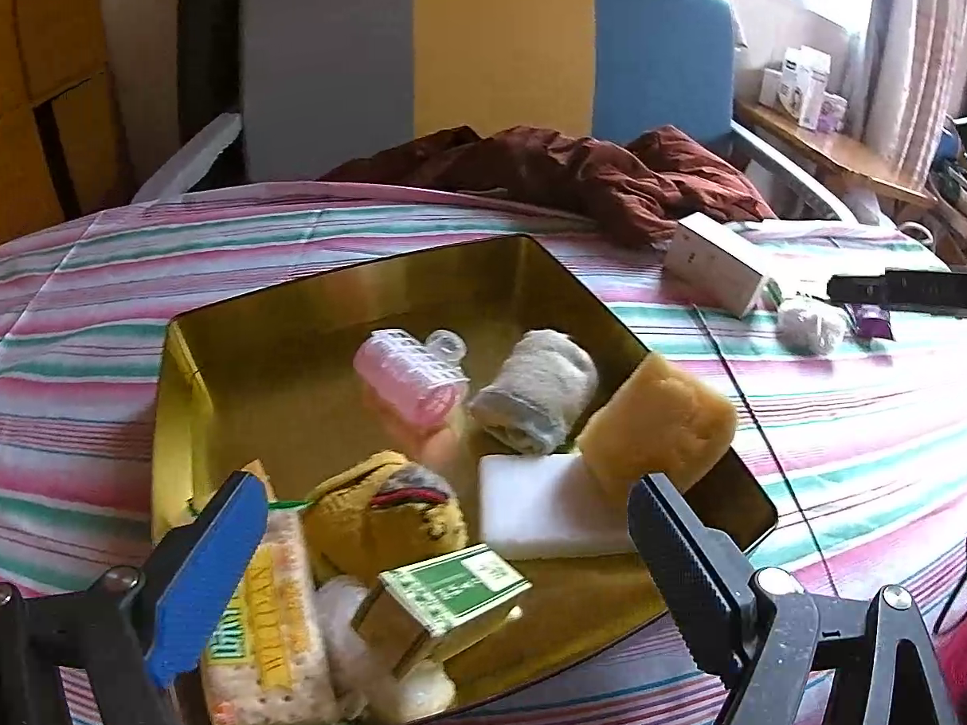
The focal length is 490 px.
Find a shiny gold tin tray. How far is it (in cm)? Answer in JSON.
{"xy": [362, 291], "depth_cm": 35.3}
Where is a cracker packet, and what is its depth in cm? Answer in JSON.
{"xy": [270, 634], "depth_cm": 15.2}
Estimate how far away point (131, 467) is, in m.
0.267
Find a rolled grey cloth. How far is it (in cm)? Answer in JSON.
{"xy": [538, 391], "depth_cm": 26.3}
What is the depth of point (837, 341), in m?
0.346
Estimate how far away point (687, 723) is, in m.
0.154
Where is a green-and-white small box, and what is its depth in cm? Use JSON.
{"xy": [449, 598], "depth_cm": 15.4}
